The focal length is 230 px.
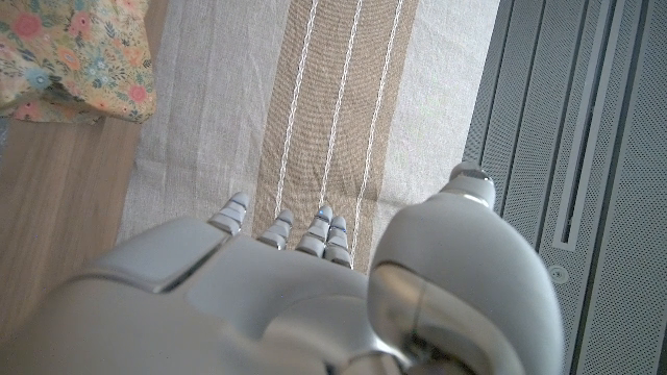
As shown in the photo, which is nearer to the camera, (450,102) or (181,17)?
(181,17)

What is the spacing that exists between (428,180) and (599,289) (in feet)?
2.83

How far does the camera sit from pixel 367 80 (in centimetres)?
61.4

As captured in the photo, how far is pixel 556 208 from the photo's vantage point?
1.07 m

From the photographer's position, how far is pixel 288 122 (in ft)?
1.83

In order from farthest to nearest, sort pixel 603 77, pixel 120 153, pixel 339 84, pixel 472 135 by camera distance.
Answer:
pixel 472 135 → pixel 603 77 → pixel 339 84 → pixel 120 153

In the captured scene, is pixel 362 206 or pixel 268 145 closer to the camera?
pixel 268 145

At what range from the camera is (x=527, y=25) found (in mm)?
1309

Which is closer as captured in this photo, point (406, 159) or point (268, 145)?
point (268, 145)

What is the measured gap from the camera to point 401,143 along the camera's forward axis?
0.66 m

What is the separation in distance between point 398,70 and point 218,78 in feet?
1.50

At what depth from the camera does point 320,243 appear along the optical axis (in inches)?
5.65

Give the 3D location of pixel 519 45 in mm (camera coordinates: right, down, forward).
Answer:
(1040, -796, 1328)

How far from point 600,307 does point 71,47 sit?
154.7 centimetres

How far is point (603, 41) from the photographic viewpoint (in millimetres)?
1032

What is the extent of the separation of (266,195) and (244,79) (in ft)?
0.81

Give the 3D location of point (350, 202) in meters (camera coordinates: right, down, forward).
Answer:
(0.034, 0.018, 0.628)

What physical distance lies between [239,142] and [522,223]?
4.397 ft

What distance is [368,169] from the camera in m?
0.63

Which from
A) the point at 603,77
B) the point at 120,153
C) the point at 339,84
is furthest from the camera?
the point at 603,77

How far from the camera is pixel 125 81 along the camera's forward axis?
11.93 inches

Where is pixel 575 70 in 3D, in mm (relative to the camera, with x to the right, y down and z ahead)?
(1122, -546, 1093)

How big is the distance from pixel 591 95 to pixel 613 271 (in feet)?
2.31
